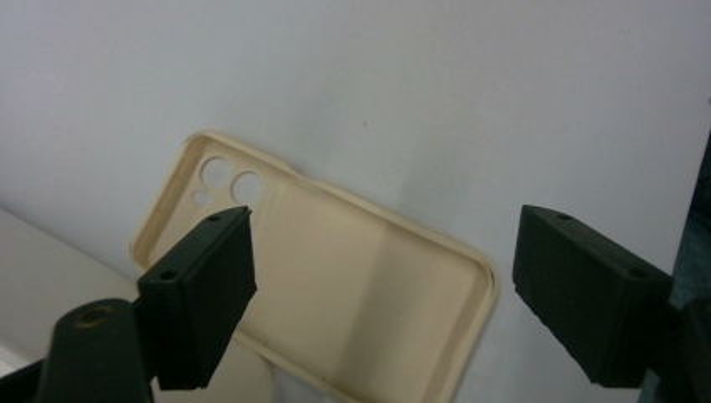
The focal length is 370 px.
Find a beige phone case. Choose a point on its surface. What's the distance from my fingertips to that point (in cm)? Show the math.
Where the fingertips would meet: at (386, 226), depth ≈ 11.4 cm
Beige phone case: at (369, 308), depth ≈ 16.6 cm
Forward = object depth - fingertip depth = 16.6 - 11.4 = 5.2 cm
Right of the fingertips ≈ -0.3 cm
Down from the fingertips ≈ 4.1 cm
Total distance = sqrt(forward^2 + right^2 + down^2) = sqrt(5.2^2 + (-0.3)^2 + 4.1^2) = 6.6 cm
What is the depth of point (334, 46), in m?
0.196
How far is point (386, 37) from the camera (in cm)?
19.1
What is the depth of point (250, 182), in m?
0.189
